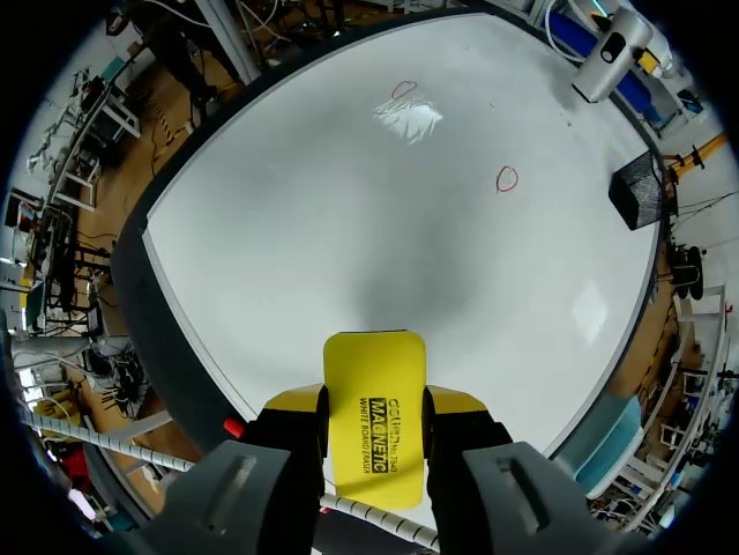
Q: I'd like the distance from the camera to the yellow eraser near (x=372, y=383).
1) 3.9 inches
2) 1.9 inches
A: 1
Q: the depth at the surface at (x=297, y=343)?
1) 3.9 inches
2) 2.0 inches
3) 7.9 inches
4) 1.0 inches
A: 3
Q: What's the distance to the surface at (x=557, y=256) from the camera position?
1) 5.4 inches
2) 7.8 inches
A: 2
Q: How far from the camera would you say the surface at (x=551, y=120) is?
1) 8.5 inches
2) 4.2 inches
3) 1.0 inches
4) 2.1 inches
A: 1
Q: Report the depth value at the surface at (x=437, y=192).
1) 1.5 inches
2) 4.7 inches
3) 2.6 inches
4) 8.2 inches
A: 4
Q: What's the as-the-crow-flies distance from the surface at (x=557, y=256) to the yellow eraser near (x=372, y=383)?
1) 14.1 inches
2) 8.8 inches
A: 2
